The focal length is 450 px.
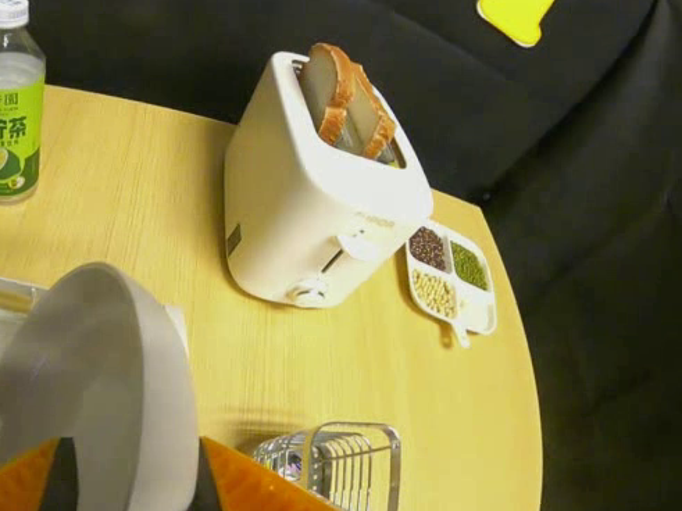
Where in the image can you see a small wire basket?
(345,470)

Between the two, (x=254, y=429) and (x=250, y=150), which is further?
(x=250, y=150)

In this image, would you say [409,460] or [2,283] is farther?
[409,460]

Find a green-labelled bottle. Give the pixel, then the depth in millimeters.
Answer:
(6, 102), 225 millimeters

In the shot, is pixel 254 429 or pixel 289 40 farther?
pixel 289 40

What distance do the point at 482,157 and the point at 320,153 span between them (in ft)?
2.17

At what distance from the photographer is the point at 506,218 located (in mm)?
1007

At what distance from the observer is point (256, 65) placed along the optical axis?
1.833 ft

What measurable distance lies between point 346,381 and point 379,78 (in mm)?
491

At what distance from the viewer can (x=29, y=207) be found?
0.32 meters

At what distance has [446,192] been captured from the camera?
3.081 ft

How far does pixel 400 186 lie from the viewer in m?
0.33

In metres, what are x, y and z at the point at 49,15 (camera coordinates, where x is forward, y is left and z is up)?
(0.390, 0.306, 0.342)

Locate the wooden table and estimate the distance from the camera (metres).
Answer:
(143, 178), 0.404 metres

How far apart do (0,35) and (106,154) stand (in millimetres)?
210

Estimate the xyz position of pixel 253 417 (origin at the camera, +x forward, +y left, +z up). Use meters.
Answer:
(0.323, 0.058, -0.140)

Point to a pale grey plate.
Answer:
(92, 400)

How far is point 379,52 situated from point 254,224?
0.41m

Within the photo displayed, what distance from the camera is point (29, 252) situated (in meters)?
0.29

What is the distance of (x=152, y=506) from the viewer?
8.7 cm

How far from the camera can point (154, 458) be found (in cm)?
9.5
